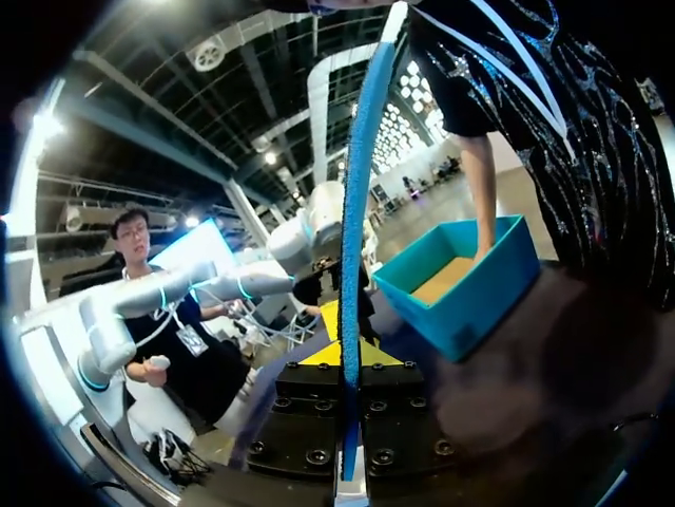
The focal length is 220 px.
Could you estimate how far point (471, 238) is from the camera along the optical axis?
57.9cm

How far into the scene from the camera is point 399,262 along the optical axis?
69.5 cm

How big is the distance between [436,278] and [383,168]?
7296mm

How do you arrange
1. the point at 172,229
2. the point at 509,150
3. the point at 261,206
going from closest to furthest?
the point at 509,150, the point at 172,229, the point at 261,206

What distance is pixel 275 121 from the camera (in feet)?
16.136

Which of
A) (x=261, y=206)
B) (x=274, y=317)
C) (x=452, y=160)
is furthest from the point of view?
(x=261, y=206)

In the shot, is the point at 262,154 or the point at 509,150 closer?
the point at 509,150

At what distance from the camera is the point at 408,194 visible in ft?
23.259

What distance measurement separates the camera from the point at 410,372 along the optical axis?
0.253ft

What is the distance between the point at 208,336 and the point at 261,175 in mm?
7329

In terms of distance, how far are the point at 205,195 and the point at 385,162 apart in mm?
6072

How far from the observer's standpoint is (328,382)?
0.234ft

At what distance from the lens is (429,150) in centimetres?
644.4

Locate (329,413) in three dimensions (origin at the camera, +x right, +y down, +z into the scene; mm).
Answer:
(-8, 53, 63)

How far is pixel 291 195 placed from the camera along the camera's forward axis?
7.235 meters

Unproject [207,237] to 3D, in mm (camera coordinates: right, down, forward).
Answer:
(-1287, -200, 1661)

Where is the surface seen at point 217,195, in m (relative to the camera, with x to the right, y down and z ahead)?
(-4.238, -2.006, 5.867)

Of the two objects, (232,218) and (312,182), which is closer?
(232,218)

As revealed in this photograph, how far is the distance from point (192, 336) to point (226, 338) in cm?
314.3

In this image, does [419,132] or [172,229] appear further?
[419,132]

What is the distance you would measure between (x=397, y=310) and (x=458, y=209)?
401.2 cm

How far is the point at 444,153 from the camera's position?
20.502ft

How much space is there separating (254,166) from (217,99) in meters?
2.844
